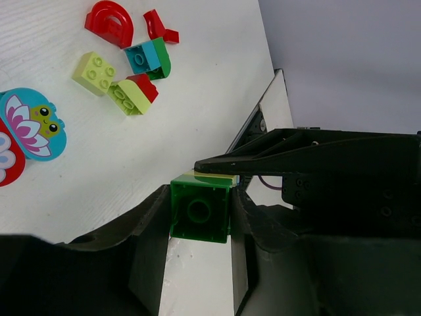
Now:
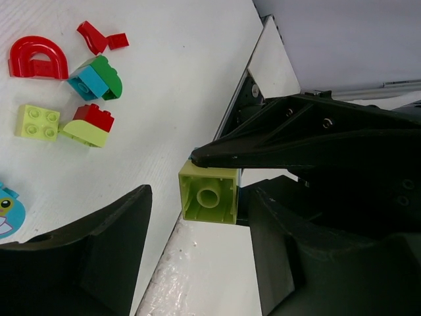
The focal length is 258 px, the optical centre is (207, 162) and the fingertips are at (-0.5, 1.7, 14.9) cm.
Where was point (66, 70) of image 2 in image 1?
[131, 39]
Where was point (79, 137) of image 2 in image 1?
[128, 97]
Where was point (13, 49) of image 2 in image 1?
[96, 6]
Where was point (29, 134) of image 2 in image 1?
[88, 78]
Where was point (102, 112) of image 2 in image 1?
[150, 84]
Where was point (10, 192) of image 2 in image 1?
[59, 120]
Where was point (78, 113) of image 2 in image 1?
[129, 79]
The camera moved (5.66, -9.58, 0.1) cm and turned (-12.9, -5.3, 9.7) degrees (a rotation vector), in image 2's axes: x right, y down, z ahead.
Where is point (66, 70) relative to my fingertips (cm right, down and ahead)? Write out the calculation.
Match in image 1: (131, 39)
Lens distortion: small
With the camera's turn undone = (131, 39) rotated by (12.9, 5.3, -9.7) degrees = (121, -22)
Shift in y = -22 - 70 = -92 px
Pixels from centre = -22 - 162 = -184 px
Depth = (focal length × move down - pixels from centre × move ahead) / shift = (258 × (-9.58) - (-184) × 0.1) / (-92) = (-2471.64 - (-18.4)) / (-92) = -2453.24 / (-92) = 26.7 cm
Right of the camera ≈ -14.9 cm
Down from the camera ≈ -9.5 cm
Offset = (right, down, depth) - fingertips = (-14.9, -9.5, 26.7) - (-0.5, 1.7, 14.9) = (-14.4, -11.2, 11.8) cm
Between the fingers? no
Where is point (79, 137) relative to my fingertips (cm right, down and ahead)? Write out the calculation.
Match in image 1: (128, 97)
Lens distortion: small
With the camera's turn undone = (128, 97) rotated by (12.9, 5.3, -9.7) degrees = (133, 47)
Shift in y = 47 - 137 = -90 px
Pixels from centre = 47 - 162 = -115 px
Depth = (focal length × move down - pixels from centre × move ahead) / shift = (258 × (-9.58) - (-115) × 0.1) / (-90) = (-2471.64 - (-11.5)) / (-90) = -2460.14 / (-90) = 27.3 cm
Right of the camera ≈ -13.7 cm
Down from the camera ≈ -2.7 cm
Offset = (right, down, depth) - fingertips = (-13.7, -2.7, 27.3) - (-0.5, 1.7, 14.9) = (-13.2, -4.4, 12.4) cm
Between the fingers? no
